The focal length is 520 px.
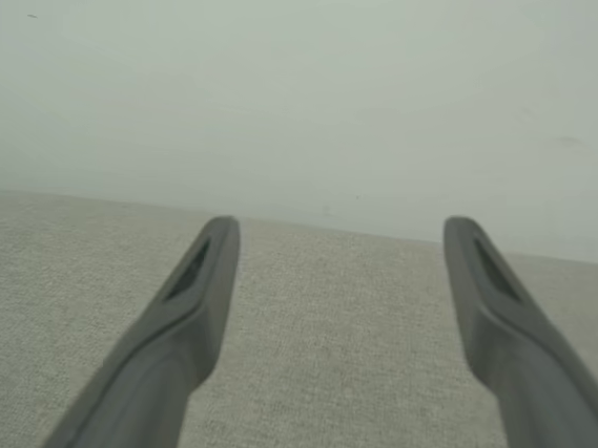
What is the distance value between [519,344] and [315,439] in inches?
8.30

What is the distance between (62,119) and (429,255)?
1.679ft

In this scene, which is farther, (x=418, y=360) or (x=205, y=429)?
(x=418, y=360)

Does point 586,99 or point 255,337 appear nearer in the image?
point 255,337

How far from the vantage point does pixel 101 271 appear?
1.298 ft

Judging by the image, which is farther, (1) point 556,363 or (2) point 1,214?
(2) point 1,214

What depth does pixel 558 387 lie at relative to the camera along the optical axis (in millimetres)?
67

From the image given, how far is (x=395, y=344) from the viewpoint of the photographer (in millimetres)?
326

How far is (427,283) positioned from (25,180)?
60.1 cm

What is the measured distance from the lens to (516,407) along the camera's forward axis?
0.072 m

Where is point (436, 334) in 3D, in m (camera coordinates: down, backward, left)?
(0.073, -0.337, -0.091)

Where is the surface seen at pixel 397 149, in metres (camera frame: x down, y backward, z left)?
(-0.089, -0.598, -0.117)

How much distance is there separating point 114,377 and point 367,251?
382 millimetres

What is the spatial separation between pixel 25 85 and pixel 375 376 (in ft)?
1.997

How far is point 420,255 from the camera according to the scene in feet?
1.461

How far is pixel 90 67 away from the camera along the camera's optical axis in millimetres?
641

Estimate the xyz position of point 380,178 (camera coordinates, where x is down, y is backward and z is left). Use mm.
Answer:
(-56, -617, -100)

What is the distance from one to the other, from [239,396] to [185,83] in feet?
1.441

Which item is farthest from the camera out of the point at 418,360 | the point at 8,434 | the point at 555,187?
the point at 555,187

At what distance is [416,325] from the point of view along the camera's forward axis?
345 millimetres

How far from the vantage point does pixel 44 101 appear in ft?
2.219

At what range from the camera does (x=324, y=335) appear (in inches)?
13.10

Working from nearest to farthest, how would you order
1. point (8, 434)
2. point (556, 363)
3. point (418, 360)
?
point (556, 363), point (8, 434), point (418, 360)
